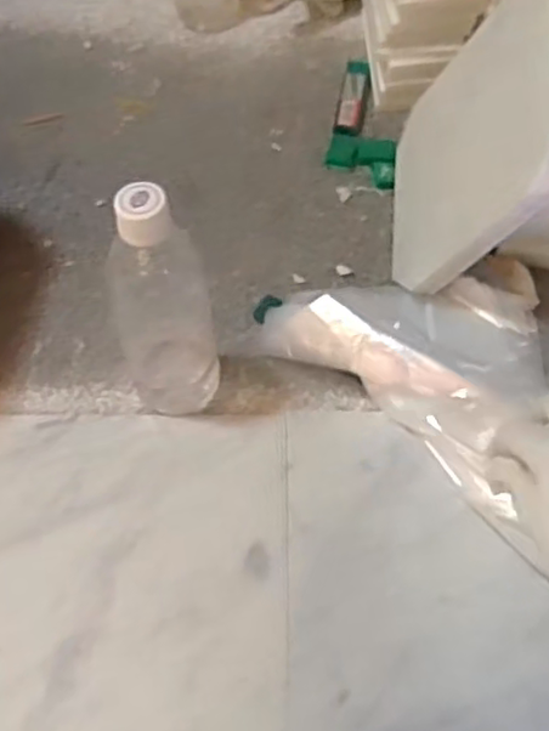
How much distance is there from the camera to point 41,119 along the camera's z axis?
2.596 ft

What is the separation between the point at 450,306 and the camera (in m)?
0.653

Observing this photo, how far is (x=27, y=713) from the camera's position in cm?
48.2

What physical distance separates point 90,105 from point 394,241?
0.353 m

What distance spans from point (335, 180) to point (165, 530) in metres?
0.373

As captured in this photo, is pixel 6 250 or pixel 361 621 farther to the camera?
pixel 6 250

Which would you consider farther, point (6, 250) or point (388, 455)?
point (6, 250)

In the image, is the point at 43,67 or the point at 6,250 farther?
the point at 43,67

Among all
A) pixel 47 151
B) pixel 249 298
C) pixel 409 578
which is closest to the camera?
pixel 409 578

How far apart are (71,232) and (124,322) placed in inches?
9.22

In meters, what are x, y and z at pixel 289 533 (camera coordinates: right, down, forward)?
(0.010, 0.117, 0.548)

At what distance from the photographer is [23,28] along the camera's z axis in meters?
0.866

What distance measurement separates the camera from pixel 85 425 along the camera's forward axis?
0.592 metres

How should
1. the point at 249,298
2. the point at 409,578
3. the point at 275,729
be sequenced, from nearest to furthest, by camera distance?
the point at 275,729, the point at 409,578, the point at 249,298

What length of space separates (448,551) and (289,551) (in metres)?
0.108

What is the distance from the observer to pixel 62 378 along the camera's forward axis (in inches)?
24.62

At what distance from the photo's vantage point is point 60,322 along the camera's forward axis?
0.656 m

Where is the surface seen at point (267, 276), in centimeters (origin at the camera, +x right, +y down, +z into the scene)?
(-0.7, -7.7, 68.2)

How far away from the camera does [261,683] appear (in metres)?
0.495

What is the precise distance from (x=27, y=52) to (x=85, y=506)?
21.52 inches

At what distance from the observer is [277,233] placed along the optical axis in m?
0.710

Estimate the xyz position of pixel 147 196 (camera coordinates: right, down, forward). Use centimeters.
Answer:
(-7.3, -9.7, 44.5)

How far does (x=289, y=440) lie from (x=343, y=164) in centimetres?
29.8
